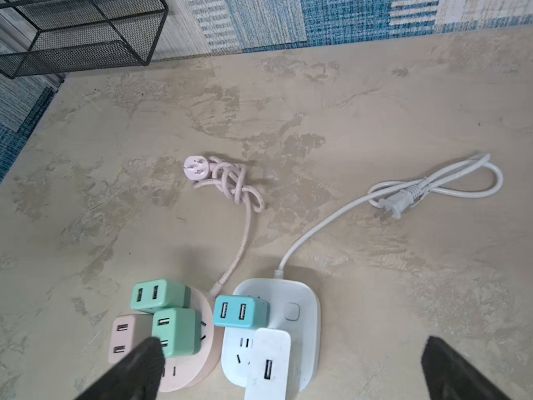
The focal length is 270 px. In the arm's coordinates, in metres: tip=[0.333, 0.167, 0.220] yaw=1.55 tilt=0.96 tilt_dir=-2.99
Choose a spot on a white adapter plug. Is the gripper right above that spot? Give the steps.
White adapter plug: at (267, 370)
Spot straight below the gripper: (340, 352)
Gap right in the picture ≈ -0.051 m
Gap up in the picture ≈ -0.010 m
Picture right, in the arm's axes = (cos(yaw), sin(yaw)) = (cos(1.55), sin(1.55)) = (0.021, 1.000)
Picture up, in the arm's axes = (-sin(yaw), cos(yaw)) = (-1.000, 0.021)
Move = gap right × picture right + gap up × picture up = -0.051 × (0.021, 1.000) + (-0.010) × (-1.000, 0.021) = (0.009, -0.051) m
New position = tip + move = (0.333, 0.167) + (0.009, -0.051) = (0.342, 0.116) m
Length of the move = √(0.009² + (-0.051)²) = 0.052 m
Lined up (within 0.02 m)? 0.052 ≥ 0.02, so no
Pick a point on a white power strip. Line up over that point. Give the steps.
White power strip: at (301, 299)
Spot straight below the gripper: (340, 352)
Gap right in the picture ≈ -0.034 m
Gap up in the picture ≈ 0.046 m
Picture right, in the arm's axes = (cos(yaw), sin(yaw)) = (cos(1.55), sin(1.55)) = (0.021, 1.000)
Picture up, in the arm's axes = (-sin(yaw), cos(yaw)) = (-1.000, 0.021)
Move = gap right × picture right + gap up × picture up = -0.034 × (0.021, 1.000) + 0.046 × (-1.000, 0.021) = (-0.047, -0.033) m
New position = tip + move = (0.333, 0.167) + (-0.047, -0.033) = (0.286, 0.134) m
Length of the move = √((-0.047)² + (-0.033)²) = 0.057 m
Already lined up (within 0.02 m)? 0.057 ≥ 0.02, so no
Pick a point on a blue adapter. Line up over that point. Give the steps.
Blue adapter: at (239, 311)
Spot straight below the gripper: (340, 352)
Gap right in the picture ≈ -0.081 m
Gap up in the picture ≈ 0.032 m
Picture right, in the arm's axes = (cos(yaw), sin(yaw)) = (cos(1.55), sin(1.55)) = (0.021, 1.000)
Picture up, in the arm's axes = (-sin(yaw), cos(yaw)) = (-1.000, 0.021)
Move = gap right × picture right + gap up × picture up = -0.081 × (0.021, 1.000) + 0.032 × (-1.000, 0.021) = (-0.034, -0.080) m
New position = tip + move = (0.333, 0.167) + (-0.034, -0.080) = (0.299, 0.087) m
Length of the move = √((-0.034)² + (-0.080)²) = 0.087 m
Already lined up (within 0.02 m)? 0.087 ≥ 0.02, so no
